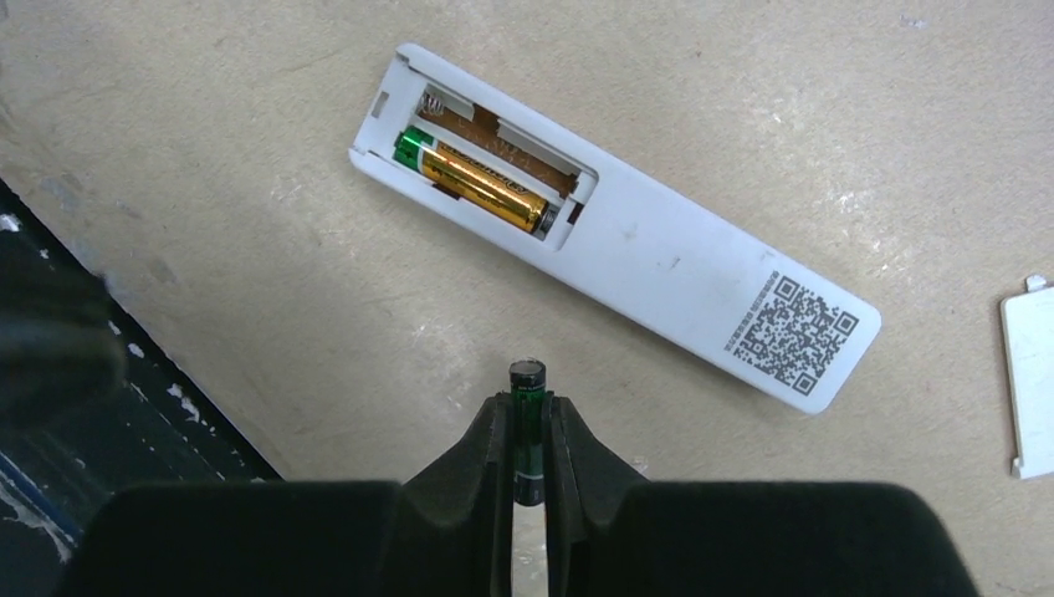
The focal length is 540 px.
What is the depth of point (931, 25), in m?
0.15
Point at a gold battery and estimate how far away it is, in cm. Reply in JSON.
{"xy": [451, 168], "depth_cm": 14.2}
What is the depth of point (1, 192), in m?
0.16
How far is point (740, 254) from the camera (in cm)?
14.3
